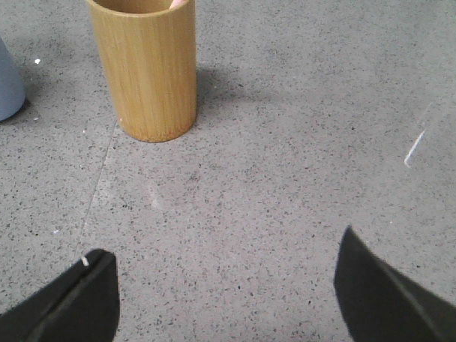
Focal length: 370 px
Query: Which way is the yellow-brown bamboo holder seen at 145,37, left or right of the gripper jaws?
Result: left
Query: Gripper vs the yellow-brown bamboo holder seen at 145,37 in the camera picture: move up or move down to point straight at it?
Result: up
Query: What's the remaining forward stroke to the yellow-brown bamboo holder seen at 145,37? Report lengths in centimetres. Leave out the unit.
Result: 18.0
